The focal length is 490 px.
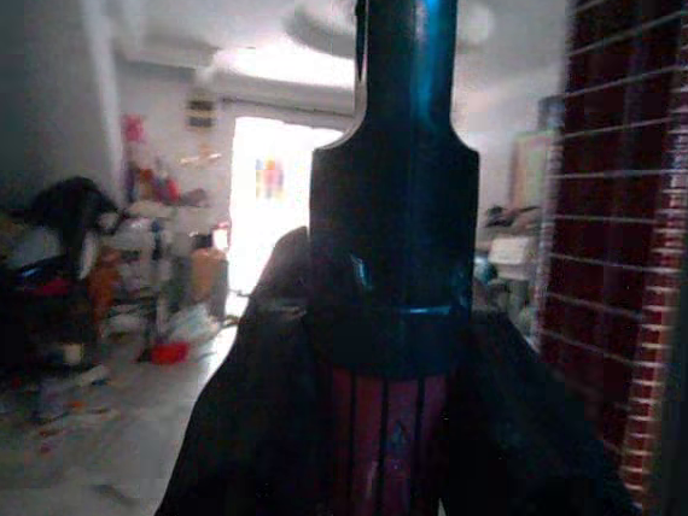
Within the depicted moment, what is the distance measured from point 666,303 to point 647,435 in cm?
14.4

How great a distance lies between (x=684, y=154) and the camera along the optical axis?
52.6 centimetres

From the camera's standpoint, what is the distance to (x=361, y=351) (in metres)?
0.063

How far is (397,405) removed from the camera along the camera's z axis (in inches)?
2.52

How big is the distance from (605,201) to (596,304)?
12.2 cm

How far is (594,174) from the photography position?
2.001 feet

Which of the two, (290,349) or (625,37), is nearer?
(290,349)

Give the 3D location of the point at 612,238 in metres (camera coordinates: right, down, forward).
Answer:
(0.310, -0.023, 0.570)

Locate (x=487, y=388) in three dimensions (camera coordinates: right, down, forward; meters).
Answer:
(0.018, 0.017, 0.062)

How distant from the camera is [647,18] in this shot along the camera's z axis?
59.3cm

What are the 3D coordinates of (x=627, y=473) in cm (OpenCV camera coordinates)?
(31.0, 23.6, 53.6)

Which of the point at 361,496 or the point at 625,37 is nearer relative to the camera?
the point at 361,496

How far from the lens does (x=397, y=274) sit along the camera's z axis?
61mm

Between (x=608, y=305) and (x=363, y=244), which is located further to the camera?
(x=608, y=305)

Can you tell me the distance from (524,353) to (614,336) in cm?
56.9

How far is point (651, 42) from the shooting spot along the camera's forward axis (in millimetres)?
581

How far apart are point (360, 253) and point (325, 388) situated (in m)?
0.020

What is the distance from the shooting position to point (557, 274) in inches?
25.61

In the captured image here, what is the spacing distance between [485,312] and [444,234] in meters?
0.016

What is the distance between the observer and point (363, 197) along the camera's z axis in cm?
6.1

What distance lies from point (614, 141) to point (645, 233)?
4.94 inches
